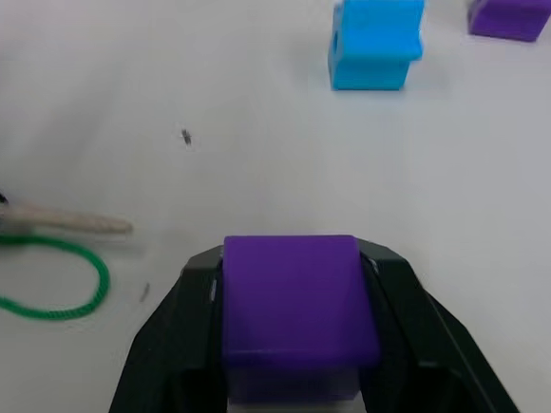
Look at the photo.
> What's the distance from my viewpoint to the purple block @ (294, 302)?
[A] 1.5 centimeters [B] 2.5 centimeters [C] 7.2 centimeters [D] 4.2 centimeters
C
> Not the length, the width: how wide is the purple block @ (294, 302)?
2.9 centimeters
